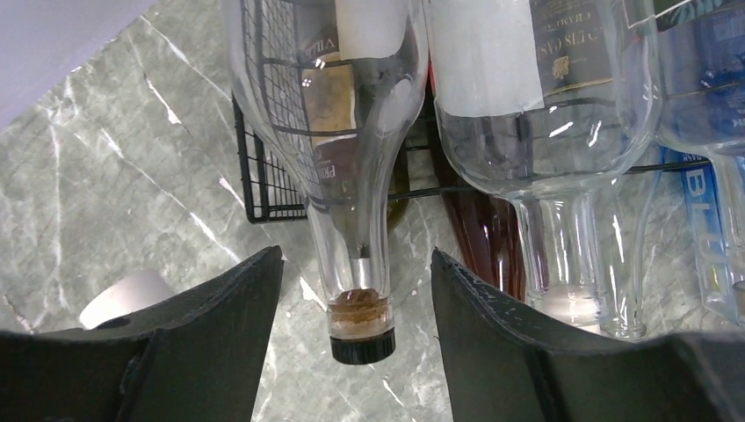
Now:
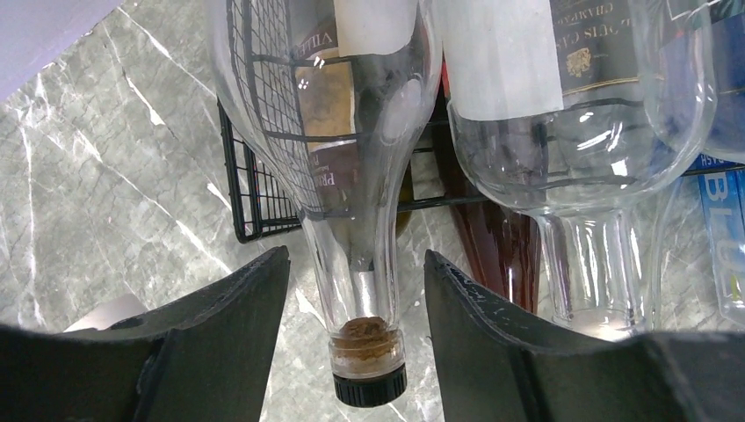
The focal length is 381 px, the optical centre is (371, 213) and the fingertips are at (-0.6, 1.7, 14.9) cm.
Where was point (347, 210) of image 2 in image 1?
[346, 199]
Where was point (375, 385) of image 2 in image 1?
[366, 344]
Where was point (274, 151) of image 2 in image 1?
[282, 143]
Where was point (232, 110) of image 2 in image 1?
[245, 106]
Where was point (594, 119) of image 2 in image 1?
[573, 116]
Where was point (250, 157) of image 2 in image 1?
[260, 149]
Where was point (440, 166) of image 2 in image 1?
[434, 162]
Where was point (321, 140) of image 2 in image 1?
[323, 135]
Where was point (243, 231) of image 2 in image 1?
[253, 214]
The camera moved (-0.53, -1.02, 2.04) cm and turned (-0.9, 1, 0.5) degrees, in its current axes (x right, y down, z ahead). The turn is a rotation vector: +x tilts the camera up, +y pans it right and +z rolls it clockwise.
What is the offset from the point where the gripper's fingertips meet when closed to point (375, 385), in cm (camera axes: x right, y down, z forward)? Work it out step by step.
In image 1: (366, 344)
Lens distortion: small
Corrected for the turn = (366, 344) rotated by (0.9, -1, -0.5) degrees = (361, 337)
Parallax in y = 337 − 385 = -48 px
Pixels from centre = 337 − 213 = 124 px
Depth = (focal length × move down − pixels from centre × move ahead) / parallax = (381 × (-1.02) − 124 × 2.04) / (-48) = (-388.62 − 252.96) / (-48) = -641.58 / (-48) = 13.4 cm
Right of the camera = (x − centre x) × depth / focal length = (375 − 371) × 13.4 / 381 = 0.1 cm
Down from the camera = (y − centre y) × depth / focal length = (385 − 213) × 13.4 / 381 = 6.0 cm
Offset = (right, down, depth) − fingertips = (0.1, 6.0, 13.4) − (-0.6, 1.7, 14.9) = (0.7, 4.3, -1.5) cm
Would closing now pinch that exact spot? maybe
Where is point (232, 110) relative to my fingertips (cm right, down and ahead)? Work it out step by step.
In image 1: (245, 106)
Lens distortion: small
Corrected for the turn = (245, 106) rotated by (0.9, -1, -0.5) degrees = (236, 100)
Parallax in y = 100 − 110 = -10 px
Pixels from centre = 100 − 213 = -113 px
Depth = (focal length × move down − pixels from centre × move ahead) / parallax = (381 × (-1.02) − (-113) × 2.04) / (-10) = (-388.62 − (-230.52)) / (-10) = -158.1 / (-10) = 15.8 cm
Right of the camera = (x − centre x) × depth / focal length = (232 − 371) × 15.8 / 381 = -5.8 cm
Down from the camera = (y − centre y) × depth / focal length = (110 − 213) × 15.8 / 381 = -4.3 cm
Offset = (right, down, depth) − fingertips = (-5.8, -4.3, 15.8) − (-0.6, 1.7, 14.9) = (-5.2, -6.0, 0.9) cm
Would closing now pinch that exact spot? no
